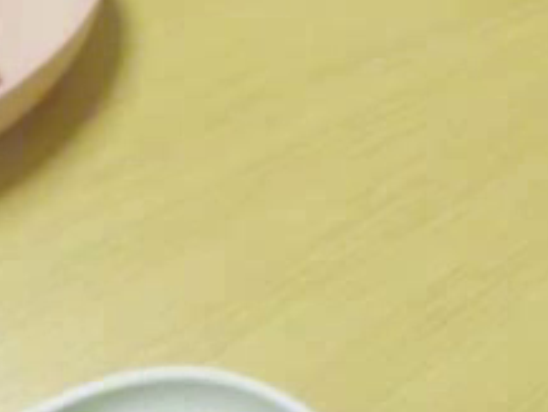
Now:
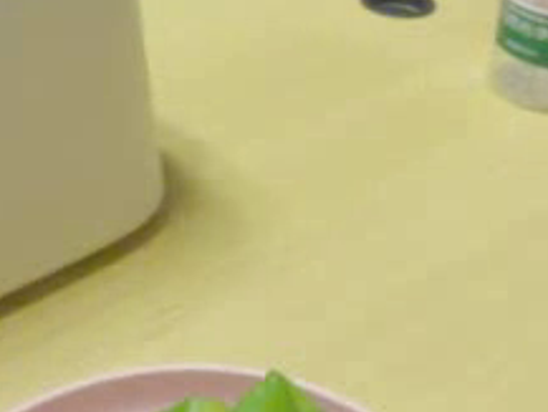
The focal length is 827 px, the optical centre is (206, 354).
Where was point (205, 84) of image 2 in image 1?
out of view
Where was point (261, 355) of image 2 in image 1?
out of view
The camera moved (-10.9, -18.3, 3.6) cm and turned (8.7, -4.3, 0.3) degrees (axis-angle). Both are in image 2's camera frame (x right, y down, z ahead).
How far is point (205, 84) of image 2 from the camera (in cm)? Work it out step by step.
Match in image 1: out of view, so can't triangulate
Estimated depth: about 47.3 cm
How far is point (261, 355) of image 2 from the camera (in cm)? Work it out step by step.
Match in image 1: out of view, so can't triangulate
Estimated depth: about 34.2 cm
